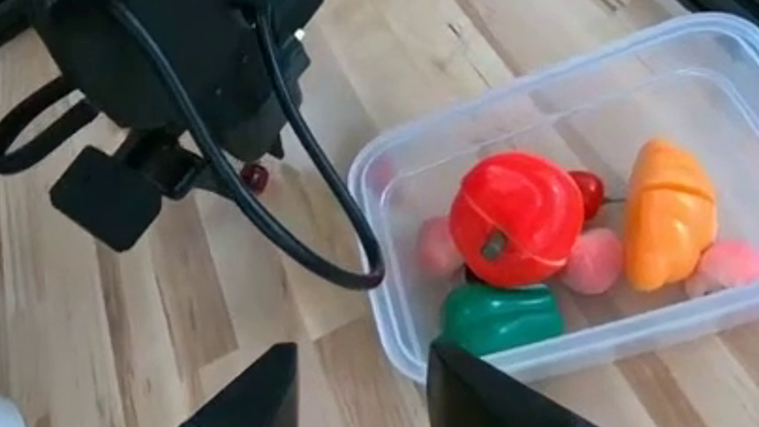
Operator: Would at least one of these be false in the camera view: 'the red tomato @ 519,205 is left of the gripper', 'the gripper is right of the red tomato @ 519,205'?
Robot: yes
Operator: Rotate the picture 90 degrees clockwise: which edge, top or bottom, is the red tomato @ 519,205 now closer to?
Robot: bottom
